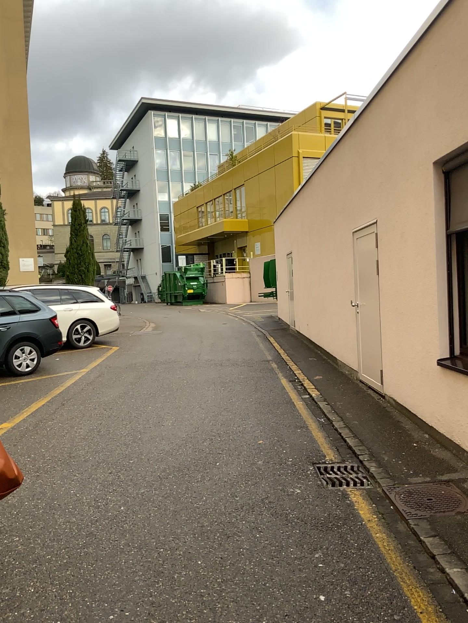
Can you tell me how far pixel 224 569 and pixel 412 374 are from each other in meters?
2.90

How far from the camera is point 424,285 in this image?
4621mm

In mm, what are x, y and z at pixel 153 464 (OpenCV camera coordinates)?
(-662, 1339, 4324)

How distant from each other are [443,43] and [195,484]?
3.91 m

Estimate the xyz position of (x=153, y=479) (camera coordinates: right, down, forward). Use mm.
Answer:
(-616, 1359, 4023)

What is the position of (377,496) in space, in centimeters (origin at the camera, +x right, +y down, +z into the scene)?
(102, 135, 365)

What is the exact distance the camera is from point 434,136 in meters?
4.35

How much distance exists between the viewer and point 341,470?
4.16 m

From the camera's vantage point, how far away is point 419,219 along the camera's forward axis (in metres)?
4.65

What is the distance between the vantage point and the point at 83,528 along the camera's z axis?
3.27 m

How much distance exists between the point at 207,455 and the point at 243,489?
2.48 feet

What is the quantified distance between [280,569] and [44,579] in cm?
126

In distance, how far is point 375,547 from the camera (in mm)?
3006

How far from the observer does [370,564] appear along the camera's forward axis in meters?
2.84

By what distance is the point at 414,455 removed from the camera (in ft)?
14.2

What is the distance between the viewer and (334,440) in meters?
4.84

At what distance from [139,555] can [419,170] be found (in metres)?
3.83
